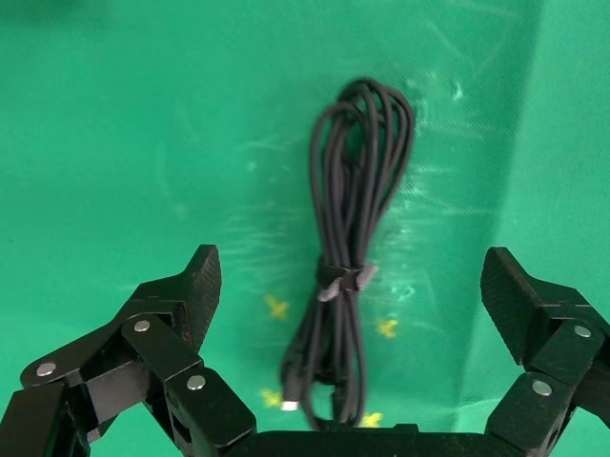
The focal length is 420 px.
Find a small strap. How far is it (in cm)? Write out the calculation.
Position in the image: (337, 278)
Opposite edges: (318, 280), (367, 284)
Span in pixels = √((367 - 318)² + (284 - 280)²) = 49 px
Real span ≈ 2.6 cm
Depth = focal length × real span / span in pixels = 420 × 2.6 / 49 = 22.3 cm
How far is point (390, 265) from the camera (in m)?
0.224
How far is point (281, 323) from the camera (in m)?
0.239
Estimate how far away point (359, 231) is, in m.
0.204
